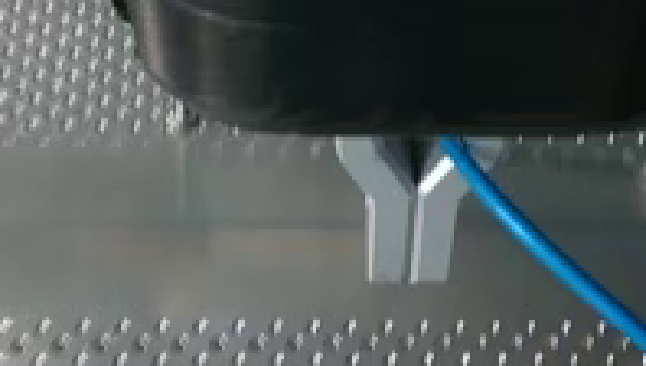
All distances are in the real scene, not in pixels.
point-to-point distance pixel (236, 210)–pixel (89, 27):
0.17 meters
estimated depth of pixel (1, 27):
0.64 meters
range to pixel (154, 109):
0.61 meters
pixel (236, 210) distance to camera:
0.57 meters
pixel (337, 214) depth (from camera):
0.58 meters
pixel (89, 27) depth value:
0.65 meters
3D dist pixel (1, 27) to pixel (337, 214):
0.25 meters
